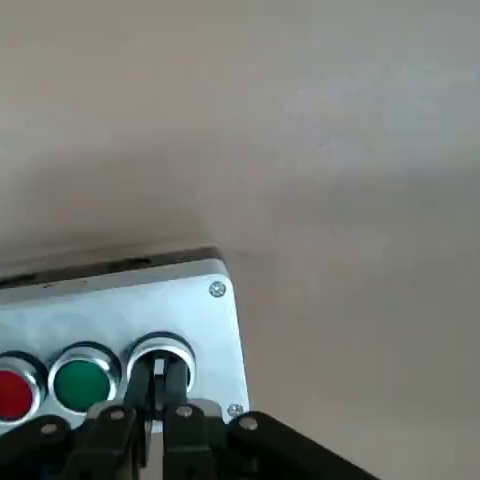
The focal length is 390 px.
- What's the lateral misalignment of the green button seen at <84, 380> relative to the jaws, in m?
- 0.031 meters to the left.
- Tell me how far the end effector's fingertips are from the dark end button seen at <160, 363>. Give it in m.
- 0.008 meters.
